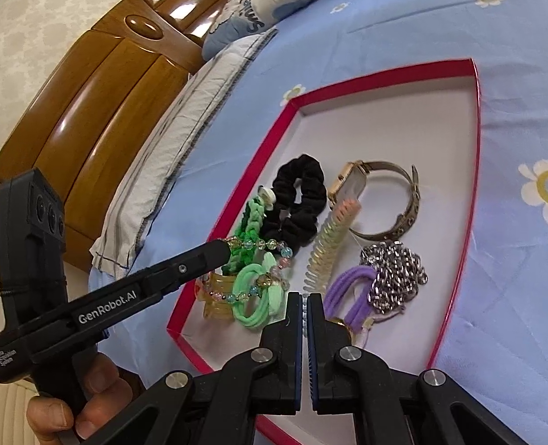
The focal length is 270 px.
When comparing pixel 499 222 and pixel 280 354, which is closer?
pixel 280 354

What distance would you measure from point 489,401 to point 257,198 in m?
0.208

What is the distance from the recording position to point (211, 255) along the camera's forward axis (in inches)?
7.13

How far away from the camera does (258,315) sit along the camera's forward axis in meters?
0.187

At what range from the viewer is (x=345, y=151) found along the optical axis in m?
0.229

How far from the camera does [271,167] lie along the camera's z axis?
29.0cm

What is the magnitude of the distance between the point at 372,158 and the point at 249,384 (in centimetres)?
18.6

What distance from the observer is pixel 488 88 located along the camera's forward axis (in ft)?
0.488

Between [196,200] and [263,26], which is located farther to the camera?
[263,26]

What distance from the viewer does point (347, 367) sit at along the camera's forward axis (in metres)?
0.070

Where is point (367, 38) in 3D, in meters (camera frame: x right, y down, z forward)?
(0.124, -0.262, 0.306)

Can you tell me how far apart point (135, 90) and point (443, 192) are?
40.41 inches

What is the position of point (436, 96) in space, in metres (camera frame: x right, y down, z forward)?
(0.133, -0.108, 0.183)

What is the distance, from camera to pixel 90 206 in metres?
0.769

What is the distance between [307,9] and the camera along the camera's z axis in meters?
0.601

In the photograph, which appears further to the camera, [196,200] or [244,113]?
[244,113]

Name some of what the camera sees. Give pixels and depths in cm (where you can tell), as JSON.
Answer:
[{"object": "black scrunchie", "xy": [299, 200], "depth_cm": 22.7}, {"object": "mint hair tie", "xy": [259, 297]}, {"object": "silver chain", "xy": [392, 275]}, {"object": "gold watch", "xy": [365, 190], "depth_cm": 19.1}, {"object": "hair comb", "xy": [330, 240], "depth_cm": 16.3}, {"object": "purple hair tie", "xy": [347, 281]}]

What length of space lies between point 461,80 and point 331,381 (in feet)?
0.767
